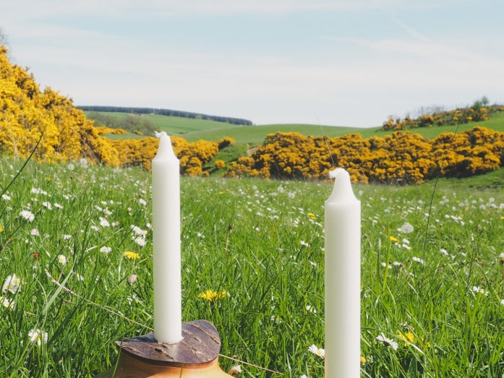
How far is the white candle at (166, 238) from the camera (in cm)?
82.8
